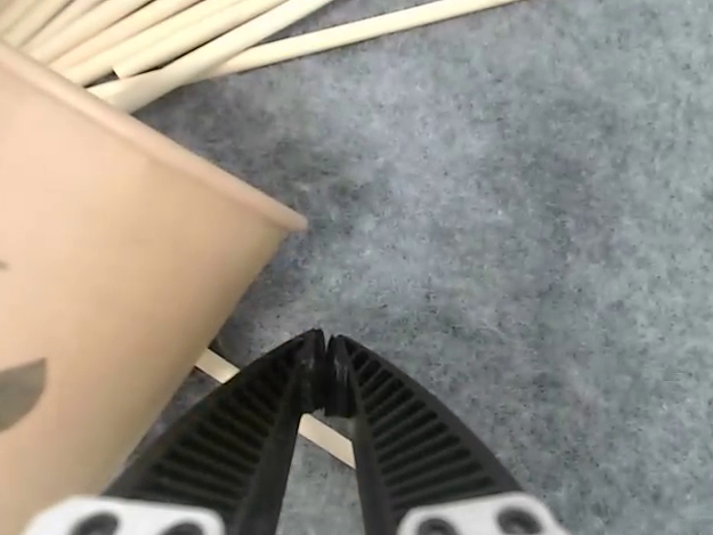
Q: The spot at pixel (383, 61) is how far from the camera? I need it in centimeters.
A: Approximately 16.4cm.
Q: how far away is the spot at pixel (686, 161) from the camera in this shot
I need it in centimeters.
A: Depth: 17.5cm.
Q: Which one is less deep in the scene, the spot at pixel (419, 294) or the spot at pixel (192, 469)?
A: The spot at pixel (192, 469) is closer to the camera.
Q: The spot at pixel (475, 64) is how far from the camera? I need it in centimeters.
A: The spot at pixel (475, 64) sits about 16.9cm away.
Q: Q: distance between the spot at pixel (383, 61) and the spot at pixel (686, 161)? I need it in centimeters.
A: They're about 10.6cm apart.
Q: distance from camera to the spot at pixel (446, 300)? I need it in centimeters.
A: The spot at pixel (446, 300) sits about 15.8cm away.
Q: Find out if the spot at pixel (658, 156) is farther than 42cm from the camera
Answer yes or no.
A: No
